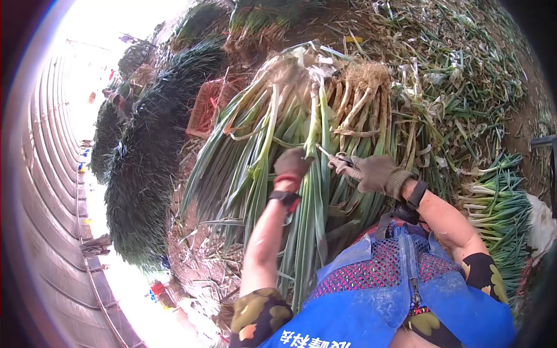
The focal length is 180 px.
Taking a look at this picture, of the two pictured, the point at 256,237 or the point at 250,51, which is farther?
the point at 250,51

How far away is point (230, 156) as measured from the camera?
2.537ft

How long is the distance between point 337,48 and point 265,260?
1617mm

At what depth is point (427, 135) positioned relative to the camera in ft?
2.350

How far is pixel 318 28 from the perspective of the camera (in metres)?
1.242

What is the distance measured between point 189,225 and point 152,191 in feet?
2.035

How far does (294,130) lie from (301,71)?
1.037ft

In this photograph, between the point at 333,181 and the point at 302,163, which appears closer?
the point at 302,163

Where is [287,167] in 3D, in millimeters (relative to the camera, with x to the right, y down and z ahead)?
(-10, -28, 458)

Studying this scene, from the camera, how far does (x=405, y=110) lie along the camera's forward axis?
28.45 inches

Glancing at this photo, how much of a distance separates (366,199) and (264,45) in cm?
165.8

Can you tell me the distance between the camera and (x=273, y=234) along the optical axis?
0.380m

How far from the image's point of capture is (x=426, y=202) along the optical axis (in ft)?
0.892

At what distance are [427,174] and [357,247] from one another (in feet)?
2.647

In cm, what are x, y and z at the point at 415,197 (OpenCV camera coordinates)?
(24.2, 3.7, 28.5)

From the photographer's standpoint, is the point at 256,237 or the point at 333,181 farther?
the point at 333,181

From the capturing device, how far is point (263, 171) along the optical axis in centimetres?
61.2

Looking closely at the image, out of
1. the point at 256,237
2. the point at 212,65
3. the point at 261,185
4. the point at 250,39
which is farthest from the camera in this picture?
the point at 212,65

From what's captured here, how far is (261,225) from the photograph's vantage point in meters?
0.379

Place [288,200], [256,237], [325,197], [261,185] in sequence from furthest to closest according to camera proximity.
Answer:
[261,185] → [325,197] → [288,200] → [256,237]

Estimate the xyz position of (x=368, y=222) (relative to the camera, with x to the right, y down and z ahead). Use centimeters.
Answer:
(30.1, 17.2, 63.8)

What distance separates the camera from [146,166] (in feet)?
4.969

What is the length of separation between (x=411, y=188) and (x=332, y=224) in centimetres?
30.4
